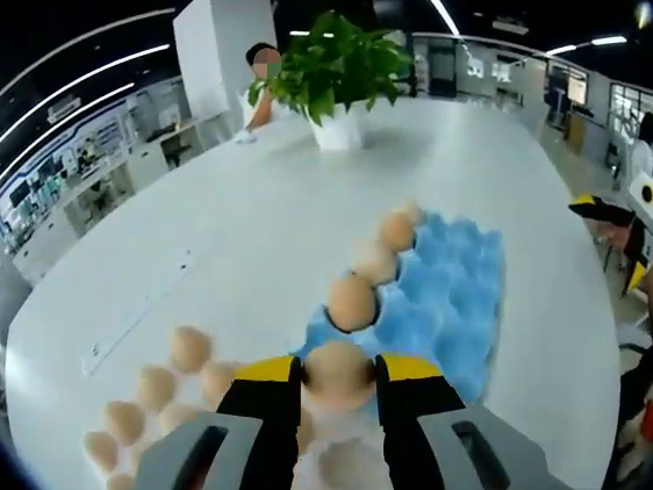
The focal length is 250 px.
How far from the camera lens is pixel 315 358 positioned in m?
0.101

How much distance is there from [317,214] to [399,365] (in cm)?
30.9

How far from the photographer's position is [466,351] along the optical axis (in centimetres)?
15.5

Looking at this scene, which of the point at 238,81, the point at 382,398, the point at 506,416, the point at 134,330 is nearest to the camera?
the point at 382,398

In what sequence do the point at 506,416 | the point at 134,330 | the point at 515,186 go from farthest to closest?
the point at 515,186 > the point at 134,330 > the point at 506,416

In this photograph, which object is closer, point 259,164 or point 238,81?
point 259,164

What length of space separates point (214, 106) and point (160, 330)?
10.683 ft

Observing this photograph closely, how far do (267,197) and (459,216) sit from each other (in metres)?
0.335

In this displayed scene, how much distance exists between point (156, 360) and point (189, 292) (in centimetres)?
10.5

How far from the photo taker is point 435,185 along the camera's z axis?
0.411 metres

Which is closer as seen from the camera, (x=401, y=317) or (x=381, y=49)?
(x=401, y=317)

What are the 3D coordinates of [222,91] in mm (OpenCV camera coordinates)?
(-1280, -1859, 2375)

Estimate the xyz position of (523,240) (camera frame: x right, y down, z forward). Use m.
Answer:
(0.283, -0.005, 0.272)

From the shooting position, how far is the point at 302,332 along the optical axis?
22.6 cm

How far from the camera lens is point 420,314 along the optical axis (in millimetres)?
186

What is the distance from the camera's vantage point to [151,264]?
0.343 metres

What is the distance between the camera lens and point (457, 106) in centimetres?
110.4

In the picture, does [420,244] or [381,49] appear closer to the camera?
[420,244]

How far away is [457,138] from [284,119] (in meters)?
0.843

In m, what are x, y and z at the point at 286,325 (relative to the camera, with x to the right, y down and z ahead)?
(-0.040, 0.081, 0.235)

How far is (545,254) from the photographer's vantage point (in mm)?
243

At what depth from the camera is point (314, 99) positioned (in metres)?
0.457

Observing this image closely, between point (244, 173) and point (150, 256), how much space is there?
1.024 ft
